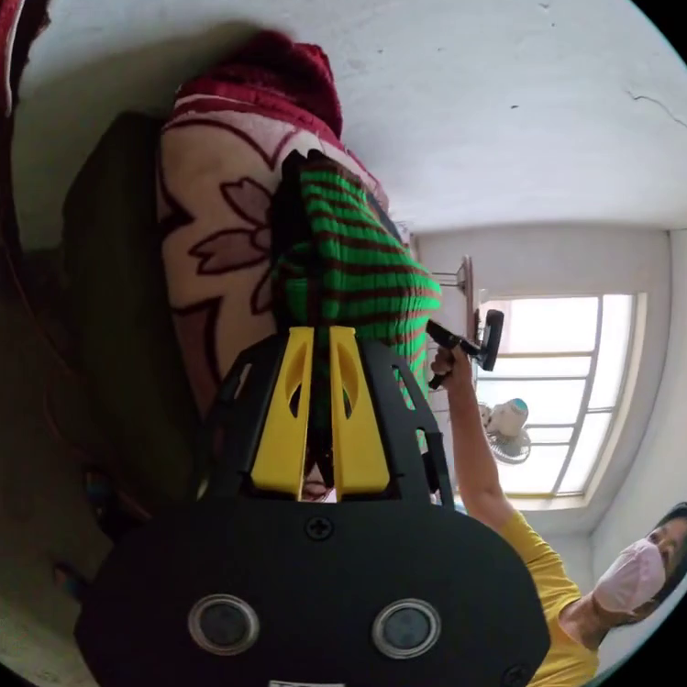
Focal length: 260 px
how far the surface at (211, 164) from the surface at (260, 474)
Answer in centimetres. around 21.3 centimeters
What margin of depth does the surface at (211, 164) have over the surface at (361, 426) (centimetres)? around 7.4 centimeters
Which is the far one, the surface at (239, 468) or the surface at (250, 187)? the surface at (250, 187)
What distance separates the surface at (260, 474) from the camera (centimetres)? around 6.2 centimeters
What's the distance to the surface at (235, 171) from the camera position (centimetres)? around 16.5 centimeters
How far into the scene is the surface at (207, 137), counting from the camera (centimetres)? around 14.6 centimeters
So how far is the surface at (239, 468) from the surface at (207, 137) (centimetres)? around 23.0 centimeters
